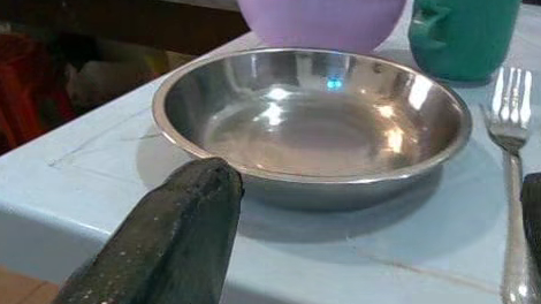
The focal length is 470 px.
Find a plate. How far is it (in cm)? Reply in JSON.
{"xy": [312, 122], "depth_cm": 27.6}
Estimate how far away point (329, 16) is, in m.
0.317
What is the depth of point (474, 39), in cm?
33.0
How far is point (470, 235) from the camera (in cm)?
19.9
